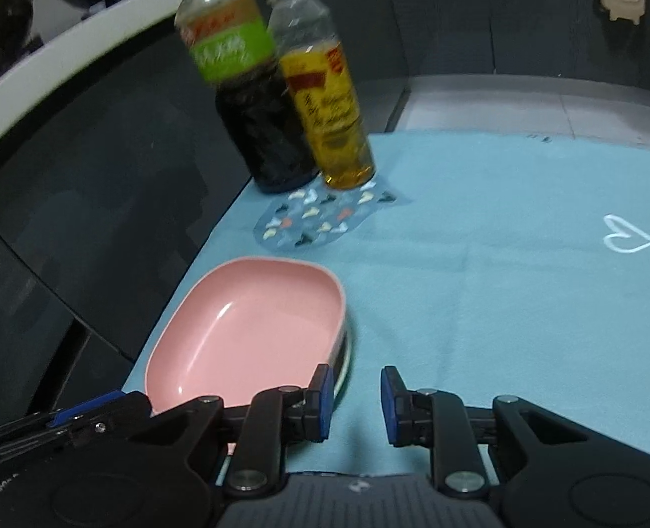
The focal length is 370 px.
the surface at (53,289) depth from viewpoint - 32.5 cm
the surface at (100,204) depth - 37.7 cm
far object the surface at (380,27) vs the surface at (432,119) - the surface at (432,119)
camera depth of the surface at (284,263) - 27.4 cm
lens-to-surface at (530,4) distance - 102.7 cm
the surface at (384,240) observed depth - 30.3 cm
